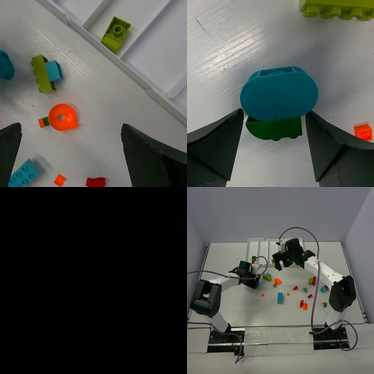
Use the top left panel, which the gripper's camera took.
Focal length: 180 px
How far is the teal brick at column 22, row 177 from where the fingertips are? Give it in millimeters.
203
